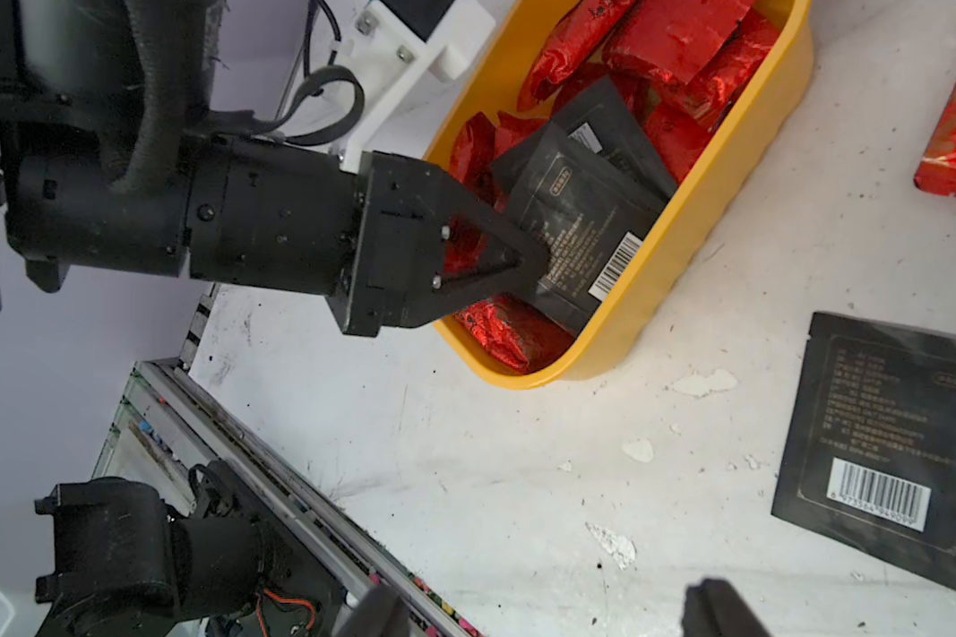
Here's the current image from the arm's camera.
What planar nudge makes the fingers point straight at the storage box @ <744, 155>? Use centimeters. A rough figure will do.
9 centimetres right, 1 centimetre up
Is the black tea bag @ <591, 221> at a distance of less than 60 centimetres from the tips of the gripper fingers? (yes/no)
yes
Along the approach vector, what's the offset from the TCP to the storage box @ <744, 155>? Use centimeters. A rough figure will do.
22 centimetres
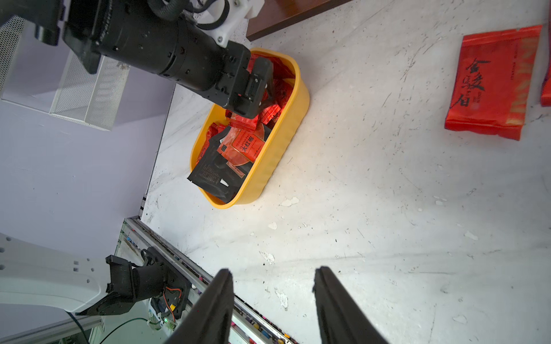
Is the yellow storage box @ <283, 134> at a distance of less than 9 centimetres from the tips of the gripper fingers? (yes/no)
no
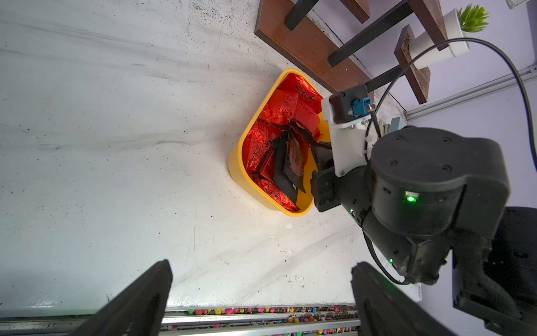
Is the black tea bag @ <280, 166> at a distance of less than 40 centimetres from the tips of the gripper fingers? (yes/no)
yes
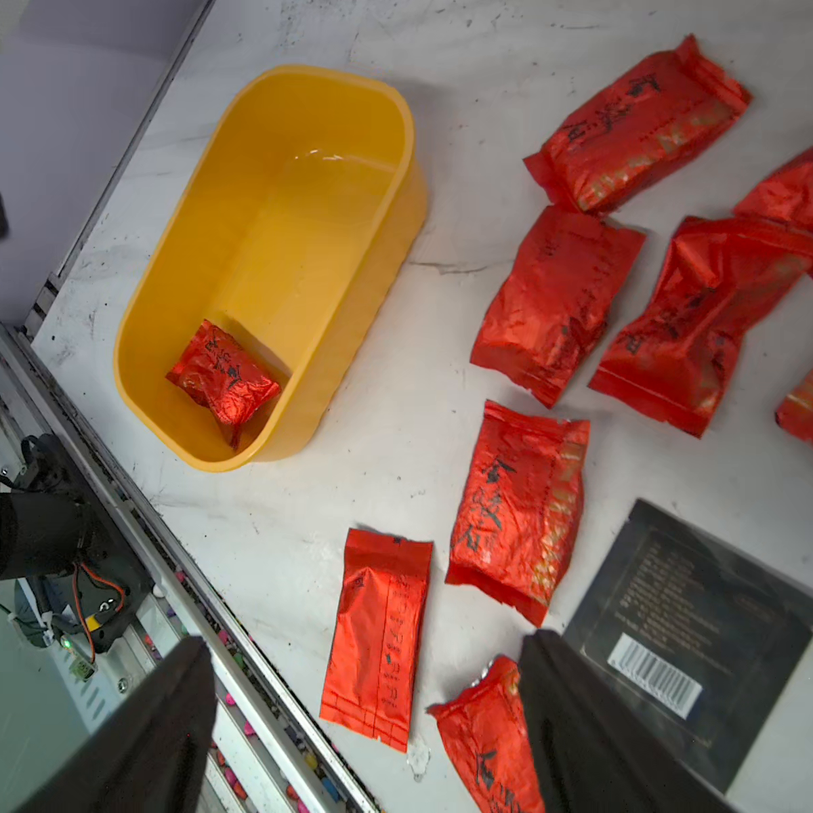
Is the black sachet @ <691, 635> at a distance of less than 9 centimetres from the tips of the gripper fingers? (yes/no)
no
